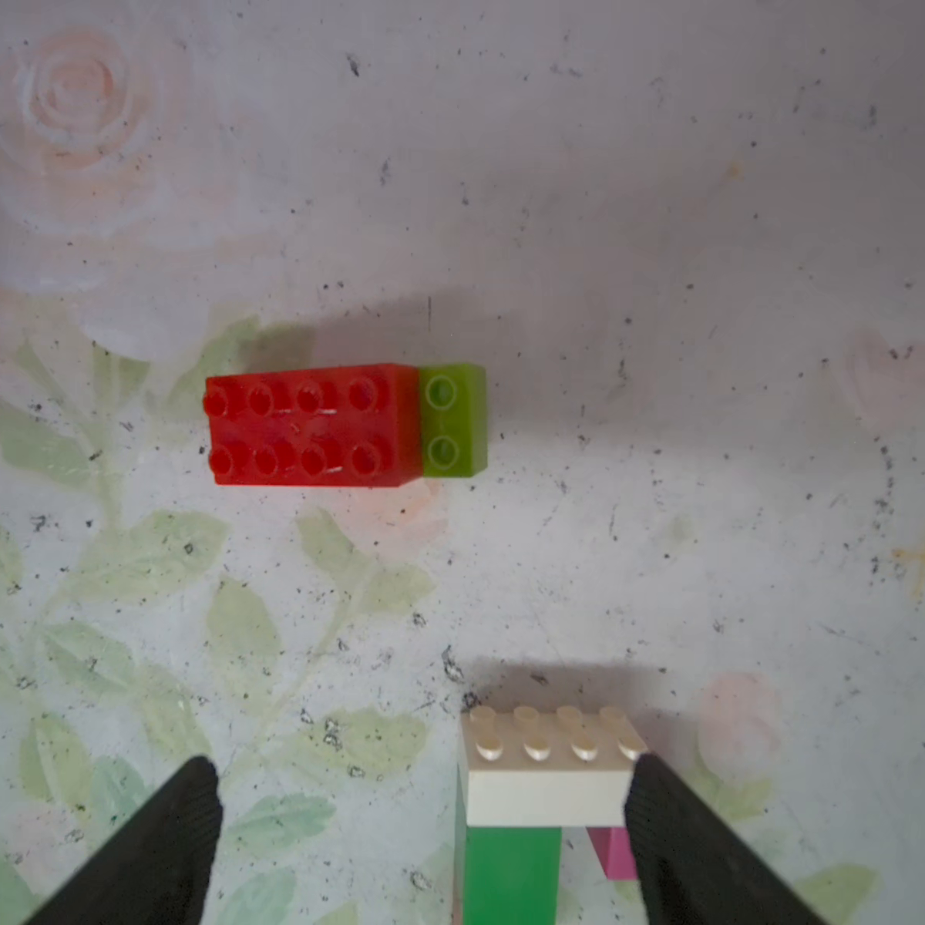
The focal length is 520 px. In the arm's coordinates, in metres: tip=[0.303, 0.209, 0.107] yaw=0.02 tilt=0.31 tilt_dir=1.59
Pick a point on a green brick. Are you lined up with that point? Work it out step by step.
Green brick: at (453, 387)
Spot straight below the gripper: (424, 587)
Error right in the picture ≈ 0.007 m
Error up in the picture ≈ 0.067 m
Picture right, in the arm's axes = (cos(yaw), sin(yaw)) = (cos(0.02), sin(0.02)) = (1.000, 0.020)
Picture up, in the arm's axes = (-sin(yaw), cos(yaw)) = (-0.020, 1.000)
Move = error right × picture right + error up × picture up = 0.007 × (1.000, 0.020) + 0.067 × (-0.020, 1.000) = (0.006, 0.067) m
Goal = tip + move = (0.303, 0.209) + (0.006, 0.067) = (0.309, 0.276) m
Distance to move = √(0.006² + 0.067²) = 0.067 m
Lined up (within 0.02 m)? 0.067 ≥ 0.02, so no
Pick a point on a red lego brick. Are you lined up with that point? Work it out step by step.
Red lego brick: at (309, 425)
Spot straight below the gripper: (424, 587)
Error right in the picture ≈ -0.034 m
Error up in the picture ≈ 0.056 m
Picture right, in the arm's axes = (cos(yaw), sin(yaw)) = (cos(0.02), sin(0.02)) = (1.000, 0.020)
Picture up, in the arm's axes = (-sin(yaw), cos(yaw)) = (-0.020, 1.000)
Move = error right × picture right + error up × picture up = -0.034 × (1.000, 0.020) + 0.056 × (-0.020, 1.000) = (-0.035, 0.055) m
Goal = tip + move = (0.303, 0.209) + (-0.035, 0.055) = (0.268, 0.264) m
Distance to move = √((-0.035)² + 0.055²) = 0.065 m
Lined up (within 0.02 m)? 0.065 ≥ 0.02, so no
